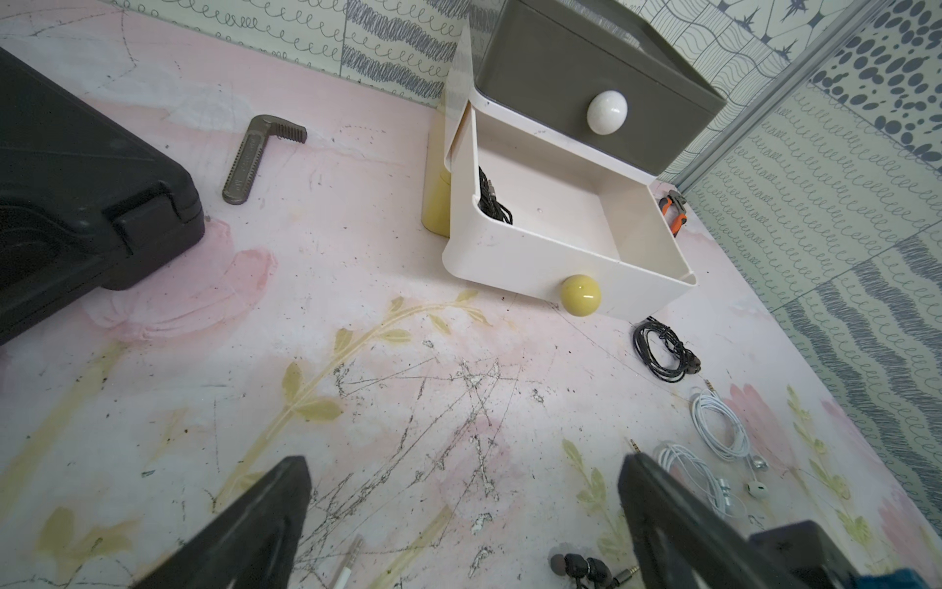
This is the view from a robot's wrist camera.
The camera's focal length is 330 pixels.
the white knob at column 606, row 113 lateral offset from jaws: right 10.7 centimeters
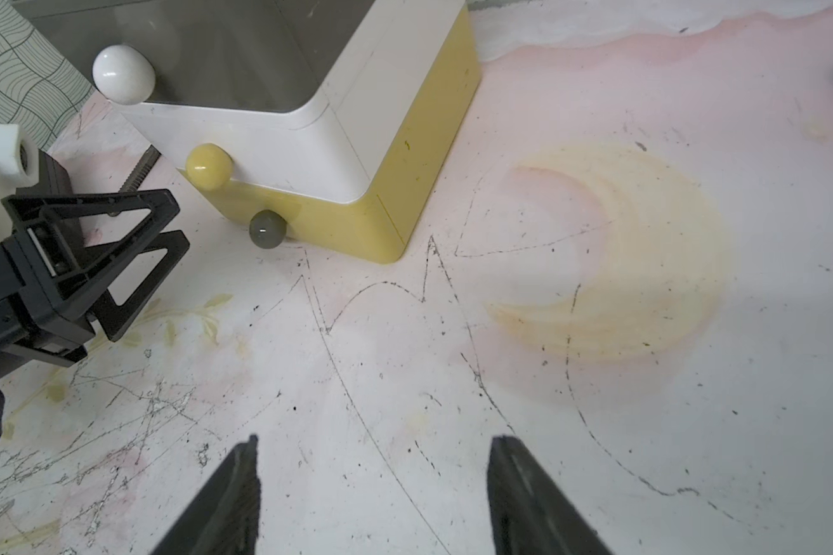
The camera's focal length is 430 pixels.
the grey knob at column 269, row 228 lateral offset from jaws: left 7.9 centimeters
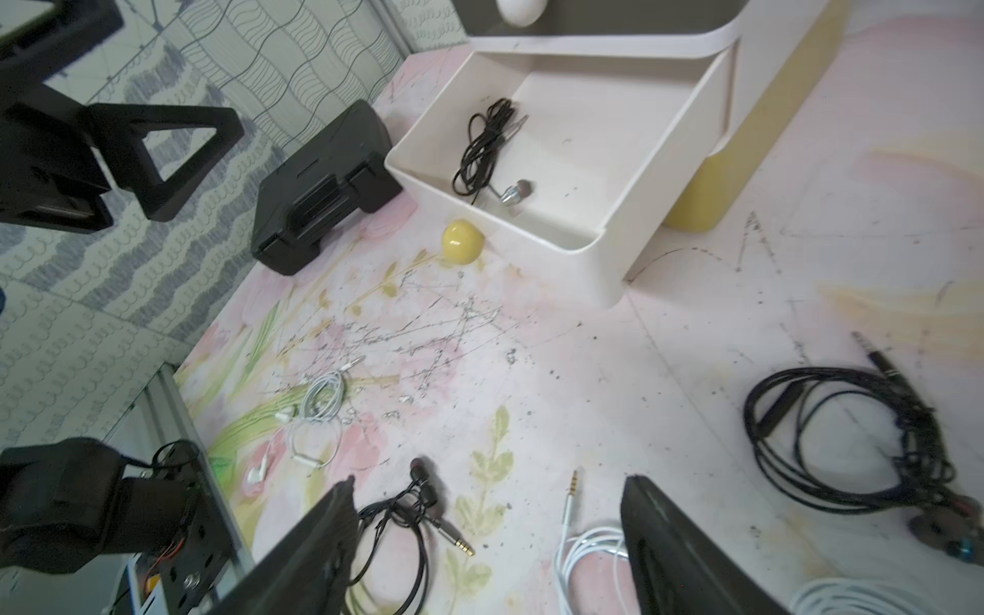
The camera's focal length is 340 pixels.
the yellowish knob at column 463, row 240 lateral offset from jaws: left 1.8 centimeters
